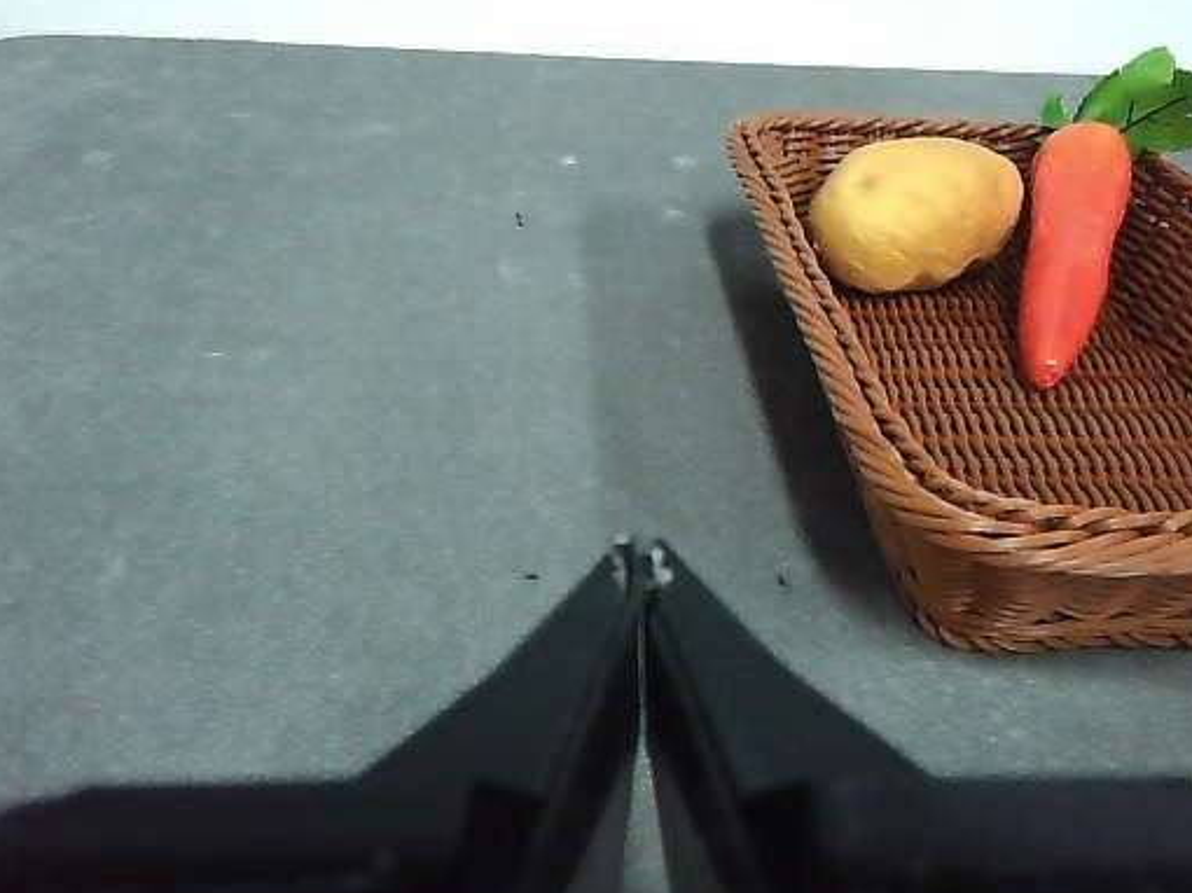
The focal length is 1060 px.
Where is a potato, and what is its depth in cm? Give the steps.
Pixel: (912, 209)
Endpoints: (916, 139), (916, 288)
Size in pixels = 288 - 139 = 149 px
Actual size ≈ 6.1 cm
Depth = focal length · actual size / size in pixels = 1060 · 6.1 / 149 = 43.4 cm
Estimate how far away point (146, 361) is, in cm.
38.1
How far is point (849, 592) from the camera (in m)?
0.31
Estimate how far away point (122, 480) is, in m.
0.33
